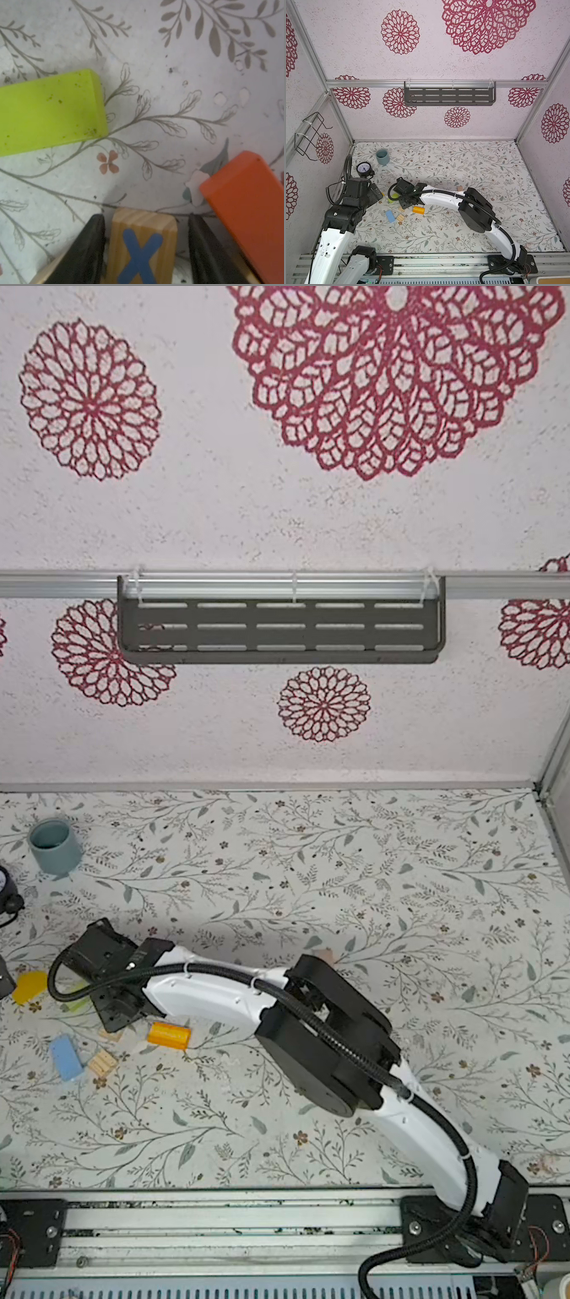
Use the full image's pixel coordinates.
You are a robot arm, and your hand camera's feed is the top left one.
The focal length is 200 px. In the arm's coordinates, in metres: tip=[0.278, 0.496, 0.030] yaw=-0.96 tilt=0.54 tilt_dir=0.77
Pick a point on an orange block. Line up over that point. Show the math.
Orange block: at (270, 226)
Going straight down, the gripper lands at: (144, 226)
Offset right in the image ≈ 0.054 m
Offset up in the image ≈ 0.005 m
Image right, in the arm's axes = (cos(yaw), sin(yaw)) = (cos(-0.96), sin(-0.96)) = (0.574, -0.819)
Image up, in the arm's axes = (-sin(yaw), cos(yaw)) = (0.819, 0.574)
Move = offset right · image right + offset up · image up = 0.054 · (0.574, -0.819) + 0.005 · (0.819, 0.574) = (0.035, -0.041) m
Target = tip + move = (0.278, 0.496) + (0.035, -0.041) = (0.313, 0.455) m
Distance to move = √(0.035² + (-0.041)²) = 0.054 m
Lined up already (within 0.02 m)? 0.054 ≥ 0.02, so no
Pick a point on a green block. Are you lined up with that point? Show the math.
Green block: at (35, 114)
Going straight down, the gripper lands at: (144, 226)
Offset right in the image ≈ -0.048 m
Offset up in the image ≈ 0.050 m
Image right, in the arm's axes = (cos(yaw), sin(yaw)) = (cos(-0.96), sin(-0.96)) = (0.574, -0.819)
Image up, in the arm's axes = (-sin(yaw), cos(yaw)) = (0.819, 0.574)
Move = offset right · image right + offset up · image up = -0.048 · (0.574, -0.819) + 0.050 · (0.819, 0.574) = (0.013, 0.068) m
Target = tip + move = (0.278, 0.496) + (0.013, 0.068) = (0.291, 0.564) m
Distance to move = √(0.013² + 0.068²) = 0.069 m
Lined up (within 0.02 m)? 0.069 ≥ 0.02, so no
